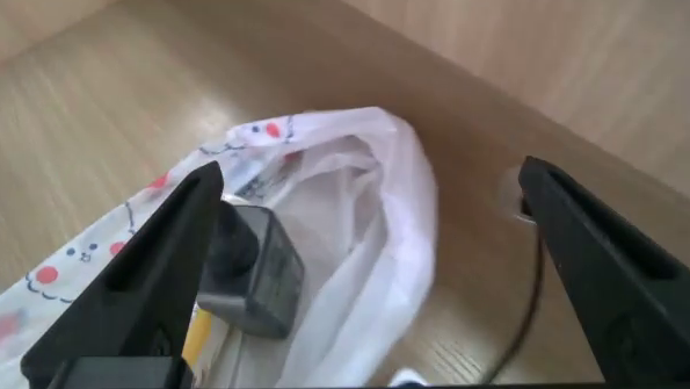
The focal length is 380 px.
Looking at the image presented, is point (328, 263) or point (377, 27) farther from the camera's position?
point (377, 27)

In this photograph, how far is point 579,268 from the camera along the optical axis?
92 millimetres

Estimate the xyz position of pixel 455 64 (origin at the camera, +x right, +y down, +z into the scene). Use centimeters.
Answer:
(11.7, -13.8, 39.9)

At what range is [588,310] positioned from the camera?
8.9cm

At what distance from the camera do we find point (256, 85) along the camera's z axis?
43.8 cm

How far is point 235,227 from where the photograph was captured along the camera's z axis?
195 mm

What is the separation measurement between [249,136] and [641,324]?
0.30 meters

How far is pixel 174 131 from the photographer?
15.92 inches

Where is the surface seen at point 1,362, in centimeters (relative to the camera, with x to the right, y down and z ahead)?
(-21.5, 10.5, 23.2)

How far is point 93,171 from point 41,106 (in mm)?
141

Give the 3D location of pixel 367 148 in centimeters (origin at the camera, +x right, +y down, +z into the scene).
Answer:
(1.9, -4.1, 33.1)

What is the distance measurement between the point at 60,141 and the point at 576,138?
1.718 feet

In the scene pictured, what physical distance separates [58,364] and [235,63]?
44.9 cm

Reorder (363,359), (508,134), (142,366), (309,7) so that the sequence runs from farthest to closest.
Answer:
(309,7), (508,134), (363,359), (142,366)

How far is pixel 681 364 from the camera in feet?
0.21

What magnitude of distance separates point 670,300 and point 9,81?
2.100ft

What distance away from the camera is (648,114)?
0.28 metres

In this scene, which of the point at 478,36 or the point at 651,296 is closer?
the point at 651,296

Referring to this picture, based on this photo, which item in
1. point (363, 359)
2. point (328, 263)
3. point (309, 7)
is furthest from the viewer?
point (309, 7)

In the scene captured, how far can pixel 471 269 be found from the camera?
12.17 inches

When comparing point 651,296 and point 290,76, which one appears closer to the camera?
point 651,296

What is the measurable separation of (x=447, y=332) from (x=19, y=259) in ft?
1.23

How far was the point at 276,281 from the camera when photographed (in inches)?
9.58
